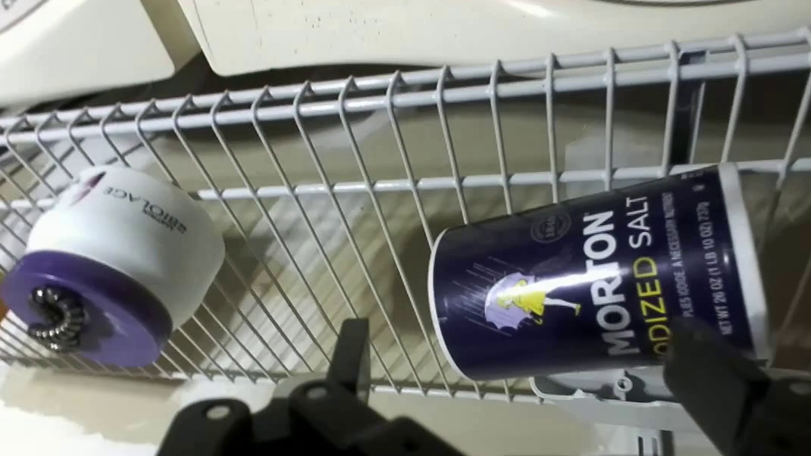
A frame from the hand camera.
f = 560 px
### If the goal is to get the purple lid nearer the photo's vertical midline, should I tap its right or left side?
left

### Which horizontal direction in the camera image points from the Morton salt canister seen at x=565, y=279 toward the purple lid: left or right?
left

